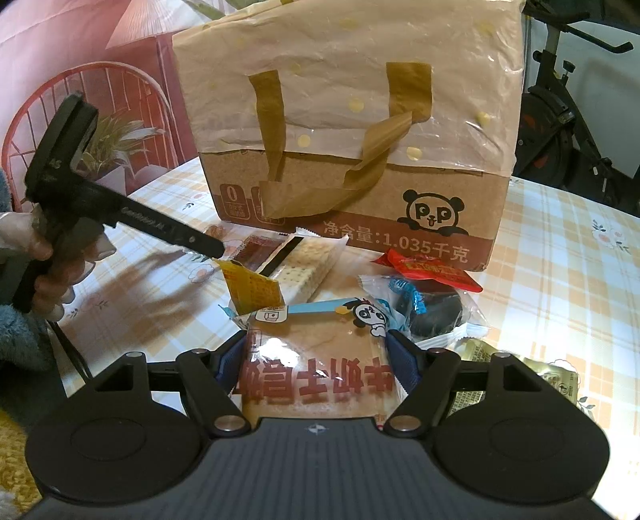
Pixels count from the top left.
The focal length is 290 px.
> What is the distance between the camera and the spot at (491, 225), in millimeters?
190 mm
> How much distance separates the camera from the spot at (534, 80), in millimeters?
998 mm
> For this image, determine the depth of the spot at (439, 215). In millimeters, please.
207 mm
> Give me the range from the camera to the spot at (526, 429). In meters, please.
0.044 m
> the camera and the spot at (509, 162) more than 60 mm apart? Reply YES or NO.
YES
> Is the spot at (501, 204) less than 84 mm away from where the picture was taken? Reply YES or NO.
NO
